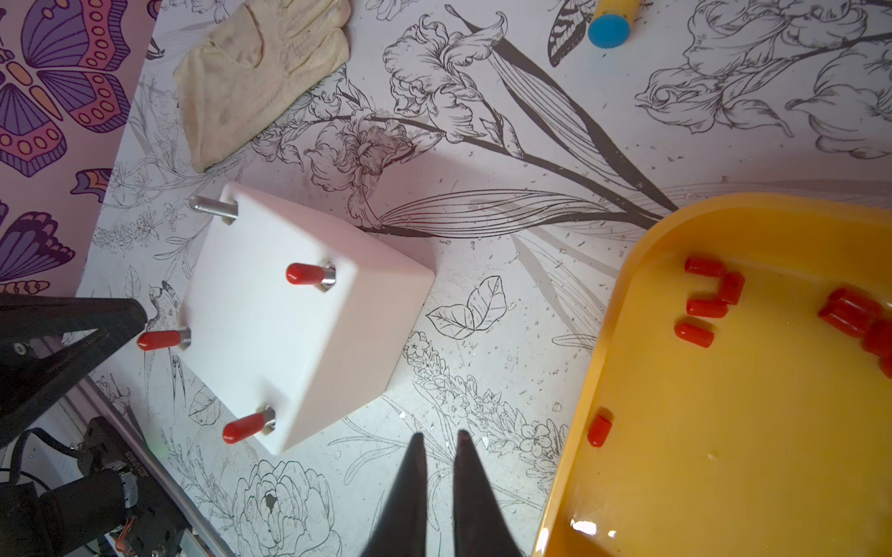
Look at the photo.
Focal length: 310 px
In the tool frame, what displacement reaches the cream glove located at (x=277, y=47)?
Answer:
Left: 16.7 cm / up: 13.7 cm / forward: 31.9 cm.
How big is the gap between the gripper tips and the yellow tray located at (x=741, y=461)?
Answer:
Approximately 19.9 cm.
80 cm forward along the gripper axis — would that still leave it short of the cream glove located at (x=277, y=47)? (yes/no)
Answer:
No.
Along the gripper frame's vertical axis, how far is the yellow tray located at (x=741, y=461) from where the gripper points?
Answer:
Down: 8.2 cm.
